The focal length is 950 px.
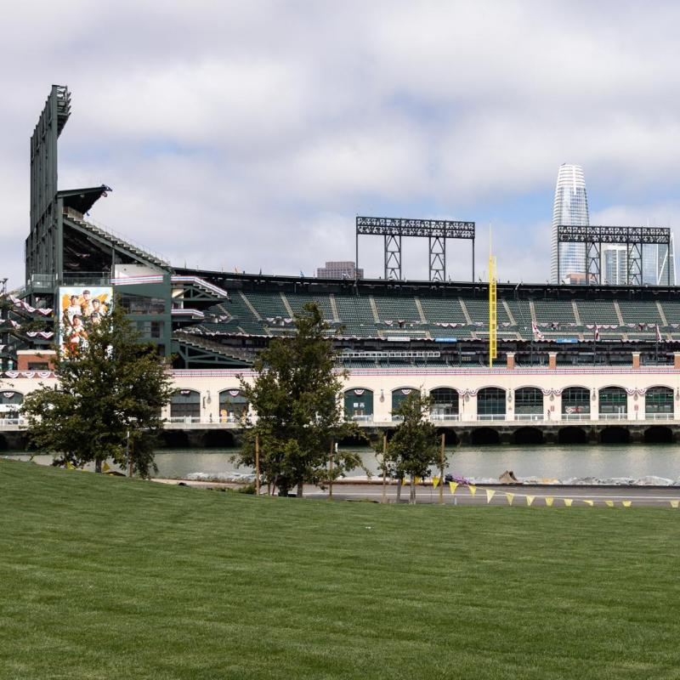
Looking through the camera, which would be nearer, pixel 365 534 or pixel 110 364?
pixel 365 534

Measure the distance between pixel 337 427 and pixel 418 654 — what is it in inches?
1225

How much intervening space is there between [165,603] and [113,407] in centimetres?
2924

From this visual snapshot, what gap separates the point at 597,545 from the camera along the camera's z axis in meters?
24.7

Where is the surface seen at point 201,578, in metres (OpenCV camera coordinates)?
(-2.61, 4.50, 17.98)

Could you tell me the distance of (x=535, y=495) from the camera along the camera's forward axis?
48.9 metres

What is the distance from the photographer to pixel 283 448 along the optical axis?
42.9 meters

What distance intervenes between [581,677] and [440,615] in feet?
10.6

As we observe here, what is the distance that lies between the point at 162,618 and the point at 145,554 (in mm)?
5549

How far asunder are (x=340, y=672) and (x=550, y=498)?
31.8 metres

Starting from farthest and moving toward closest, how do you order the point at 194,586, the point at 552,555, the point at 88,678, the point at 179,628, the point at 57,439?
1. the point at 57,439
2. the point at 552,555
3. the point at 194,586
4. the point at 179,628
5. the point at 88,678

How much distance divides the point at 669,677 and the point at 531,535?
1379 cm

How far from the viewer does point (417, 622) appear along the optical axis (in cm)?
1519

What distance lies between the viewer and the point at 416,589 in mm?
17719

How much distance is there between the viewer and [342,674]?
41.4 feet

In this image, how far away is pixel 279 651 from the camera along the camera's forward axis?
1344cm

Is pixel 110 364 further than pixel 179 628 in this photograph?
Yes

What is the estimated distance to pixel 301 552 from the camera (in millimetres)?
21359

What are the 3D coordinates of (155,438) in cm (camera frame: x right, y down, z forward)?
(-896, 476, 4619)

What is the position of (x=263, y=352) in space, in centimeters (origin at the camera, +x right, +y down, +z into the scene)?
(-363, 59, 4550)

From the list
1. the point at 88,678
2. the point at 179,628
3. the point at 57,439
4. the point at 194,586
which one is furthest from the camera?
the point at 57,439

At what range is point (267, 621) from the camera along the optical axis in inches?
589

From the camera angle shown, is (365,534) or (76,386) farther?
(76,386)
